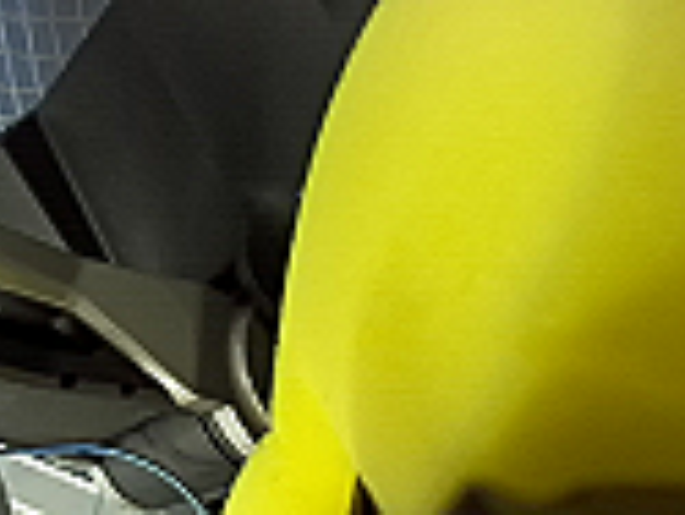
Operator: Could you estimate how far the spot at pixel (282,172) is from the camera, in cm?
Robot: Around 32.6 centimeters.
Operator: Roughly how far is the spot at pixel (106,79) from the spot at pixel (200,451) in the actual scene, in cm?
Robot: Around 32.0 centimeters.
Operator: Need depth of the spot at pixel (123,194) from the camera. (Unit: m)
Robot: Around 0.424 meters.
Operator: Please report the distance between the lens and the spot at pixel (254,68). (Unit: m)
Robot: Around 0.308 meters.
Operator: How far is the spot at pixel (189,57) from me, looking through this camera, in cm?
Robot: Around 33.2 centimeters.
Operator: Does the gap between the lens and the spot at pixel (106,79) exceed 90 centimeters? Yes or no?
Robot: No.
